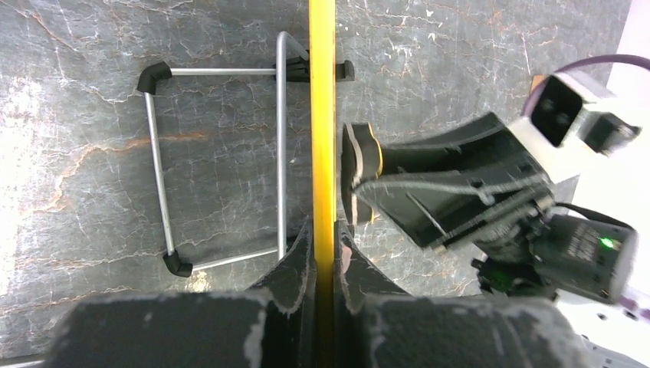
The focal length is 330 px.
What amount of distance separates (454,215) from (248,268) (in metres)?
0.18

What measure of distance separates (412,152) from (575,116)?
0.11 m

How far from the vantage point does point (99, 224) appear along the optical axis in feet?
0.73

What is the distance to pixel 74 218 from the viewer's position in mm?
215

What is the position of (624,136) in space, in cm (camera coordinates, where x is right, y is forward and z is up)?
(18.5, 20.6, 3.1)

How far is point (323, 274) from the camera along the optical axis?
86 mm

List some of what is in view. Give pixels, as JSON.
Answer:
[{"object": "metal wire stand", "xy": [223, 161]}]

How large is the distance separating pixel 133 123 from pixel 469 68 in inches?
15.15

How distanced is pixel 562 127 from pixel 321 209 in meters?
0.22

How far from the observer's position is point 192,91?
0.24 metres

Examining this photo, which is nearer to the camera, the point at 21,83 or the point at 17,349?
the point at 21,83

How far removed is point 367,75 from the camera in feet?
1.08

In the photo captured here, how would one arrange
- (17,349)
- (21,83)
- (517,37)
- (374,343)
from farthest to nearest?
(517,37) > (17,349) > (21,83) > (374,343)

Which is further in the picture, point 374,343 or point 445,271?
point 445,271

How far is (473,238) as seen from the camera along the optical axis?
0.24 metres

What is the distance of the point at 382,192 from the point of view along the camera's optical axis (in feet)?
0.71

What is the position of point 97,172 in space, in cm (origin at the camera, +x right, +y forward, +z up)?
(-15.4, 21.7, 0.9)

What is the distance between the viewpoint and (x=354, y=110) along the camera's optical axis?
32.9 centimetres
